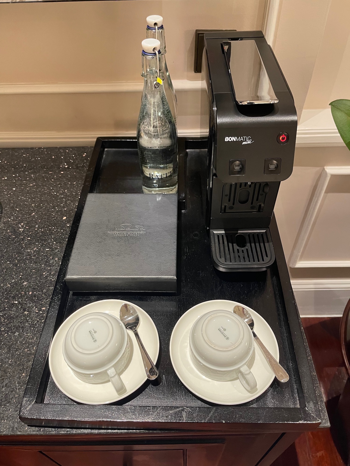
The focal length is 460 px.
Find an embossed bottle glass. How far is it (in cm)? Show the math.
Position in the image: (155, 129)
Endpoints: (148, 38), (161, 192)
Size in pixels = √((161 - 148)² + (192 - 38)²) = 155 px
True size ≈ 26.2 cm
Depth = focal length × true size / size in pixels = 460 × 26.2 / 155 = 77.8 cm
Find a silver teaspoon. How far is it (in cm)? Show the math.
Position in the image: (132, 326)
Endpoints: (124, 303), (154, 378)
Size in pixels = √((154 - 124)² + (378 - 303)²) = 81 px
True size ≈ 11.4 cm
Depth = focal length × true size / size in pixels = 460 × 11.4 / 81 = 64.7 cm
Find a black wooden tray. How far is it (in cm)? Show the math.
Position in the image: (169, 310)
Endpoints: (96, 140), (232, 429)
Size in pixels = √((232 - 96)² + (429 - 140)²) = 319 px
True size ≈ 46.3 cm
Depth = focal length × true size / size in pixels = 460 × 46.3 / 319 = 66.8 cm
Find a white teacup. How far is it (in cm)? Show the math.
Position in the image: (222, 347)
Endpoints: (203, 314), (249, 390)
Size in pixels = √((249 - 203)² + (390 - 314)²) = 89 px
True size ≈ 11.2 cm
Depth = focal length × true size / size in pixels = 460 × 11.2 / 89 = 57.9 cm
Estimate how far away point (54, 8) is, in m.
0.81
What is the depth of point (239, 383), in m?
0.61
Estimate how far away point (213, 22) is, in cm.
82.3
